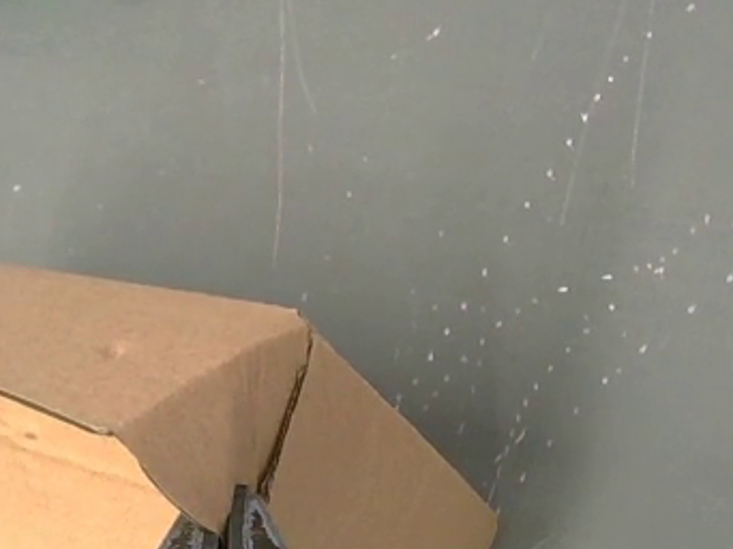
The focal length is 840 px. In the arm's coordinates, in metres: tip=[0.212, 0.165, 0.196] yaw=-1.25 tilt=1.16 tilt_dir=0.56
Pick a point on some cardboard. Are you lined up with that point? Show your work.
Cardboard: pixel (88, 453)
Where the gripper would land, going straight down: (338, 530)
Gap right in the picture ~ -0.038 m
Gap up in the picture ~ 0.015 m
Picture right, in the arm's axes = (cos(yaw), sin(yaw)) = (cos(-1.25), sin(-1.25)) = (0.315, -0.949)
Picture up, in the arm's axes = (-sin(yaw), cos(yaw)) = (0.949, 0.315)
Move = gap right * picture right + gap up * picture up = -0.038 * (0.315, -0.949) + 0.015 * (0.949, 0.315) = (0.002, 0.041) m
New position = tip + move = (0.212, 0.165) + (0.002, 0.041) = (0.214, 0.206) m
Length of the move = sqrt(0.002**2 + 0.041**2) = 0.041 m
Lined up (within 0.02 m)? 0.041 >= 0.02, so no
